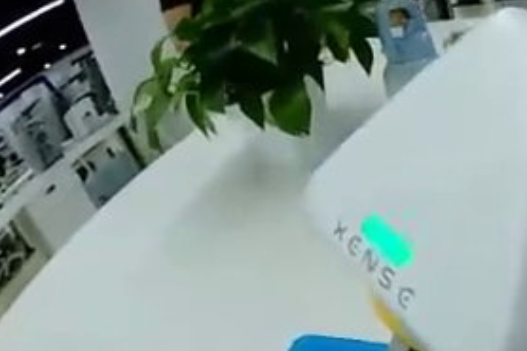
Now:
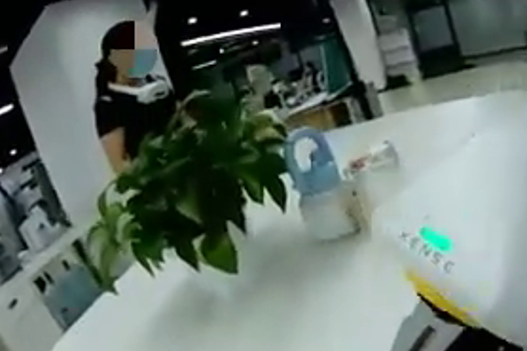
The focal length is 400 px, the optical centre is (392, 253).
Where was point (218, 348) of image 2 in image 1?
[276, 218]
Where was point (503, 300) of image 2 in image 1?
moved
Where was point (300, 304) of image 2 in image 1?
hidden
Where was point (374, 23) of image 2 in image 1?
out of view
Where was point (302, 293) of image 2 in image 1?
hidden
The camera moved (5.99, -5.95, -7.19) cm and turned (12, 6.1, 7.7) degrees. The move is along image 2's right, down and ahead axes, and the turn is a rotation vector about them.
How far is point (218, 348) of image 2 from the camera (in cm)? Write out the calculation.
Same point in image 1: (276, 218)
Lens distortion: too large to triangulate
Depth by eye ≈ 54.2 cm
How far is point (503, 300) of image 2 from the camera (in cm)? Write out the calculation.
Same point in image 1: it moved, so can't triangulate
Depth by eye ≈ 8.5 cm
